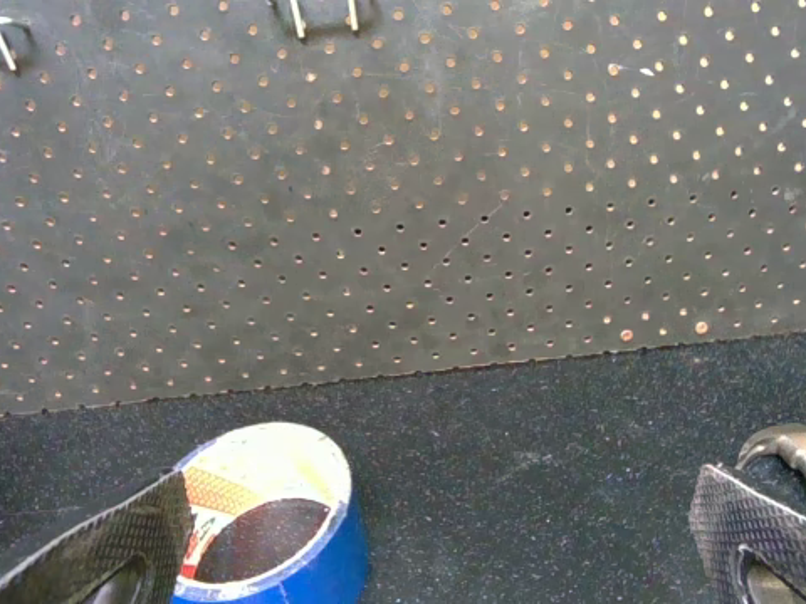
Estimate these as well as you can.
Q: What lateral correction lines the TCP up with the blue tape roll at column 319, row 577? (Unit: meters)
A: Left: 0.049 meters.
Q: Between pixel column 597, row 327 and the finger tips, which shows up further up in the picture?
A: Pixel column 597, row 327.
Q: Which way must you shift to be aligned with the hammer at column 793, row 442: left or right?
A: Right.
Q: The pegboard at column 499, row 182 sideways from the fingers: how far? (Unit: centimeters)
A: Right: 2.9 centimeters.
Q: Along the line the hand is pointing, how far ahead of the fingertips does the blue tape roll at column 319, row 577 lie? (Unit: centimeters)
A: 6.4 centimeters.
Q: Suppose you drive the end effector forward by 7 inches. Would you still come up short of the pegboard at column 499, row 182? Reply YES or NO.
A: YES.
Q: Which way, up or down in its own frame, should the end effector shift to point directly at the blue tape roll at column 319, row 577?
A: Down.
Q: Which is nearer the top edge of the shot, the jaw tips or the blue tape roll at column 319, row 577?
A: The jaw tips.
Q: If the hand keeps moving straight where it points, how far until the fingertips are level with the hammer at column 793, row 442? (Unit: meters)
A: 0.141 meters.
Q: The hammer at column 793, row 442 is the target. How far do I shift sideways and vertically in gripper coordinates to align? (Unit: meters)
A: Right: 0.175 meters, down: 0.117 meters.
